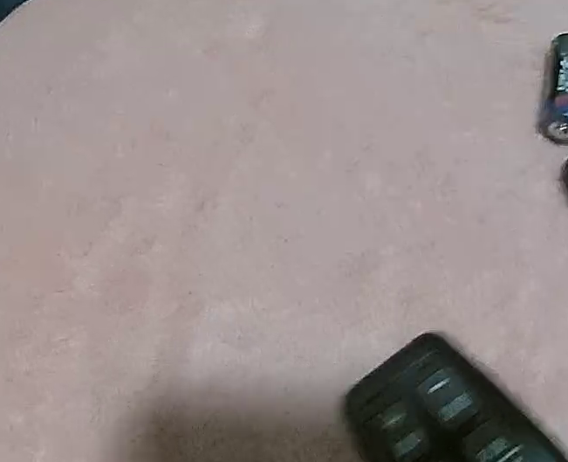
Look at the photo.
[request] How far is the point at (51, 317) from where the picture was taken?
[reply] Roughly 0.144m.
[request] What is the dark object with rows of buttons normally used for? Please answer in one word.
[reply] Controlling
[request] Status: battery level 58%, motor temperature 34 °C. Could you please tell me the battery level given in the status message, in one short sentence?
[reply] The battery level is 58%.
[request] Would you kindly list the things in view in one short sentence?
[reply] In view are a black remote with buttons, a dark cylindrical item that looks like a battery, part of another dark object at the right edge, and a pink fabric surface.
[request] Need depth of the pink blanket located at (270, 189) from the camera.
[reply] 0.152m, roughly.
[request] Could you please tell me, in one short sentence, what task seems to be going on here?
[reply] The camera seems to be moving over a soft pink surface, possibly to handle one of the small items lying on it.
